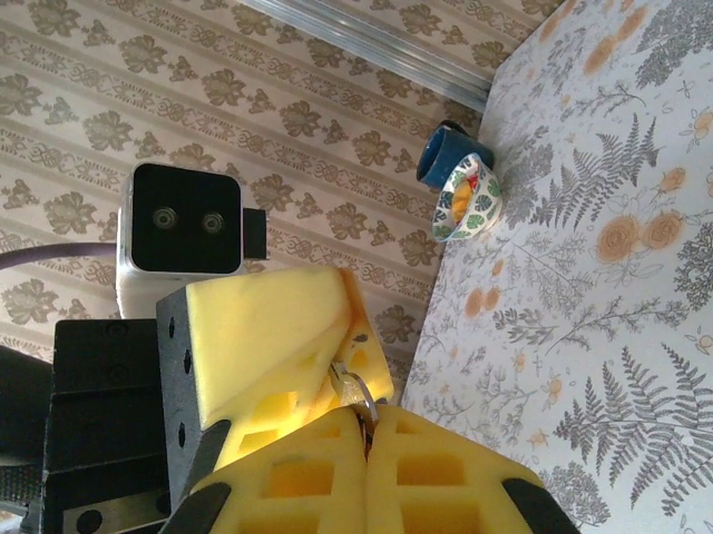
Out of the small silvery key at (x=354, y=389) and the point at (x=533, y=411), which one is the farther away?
point at (x=533, y=411)
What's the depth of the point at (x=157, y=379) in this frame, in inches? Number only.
5.3
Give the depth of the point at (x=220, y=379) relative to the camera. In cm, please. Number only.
9.0
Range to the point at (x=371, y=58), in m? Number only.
0.785
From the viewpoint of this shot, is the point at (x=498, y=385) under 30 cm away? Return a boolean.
False
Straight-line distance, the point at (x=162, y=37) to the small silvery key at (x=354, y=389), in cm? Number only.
81.2
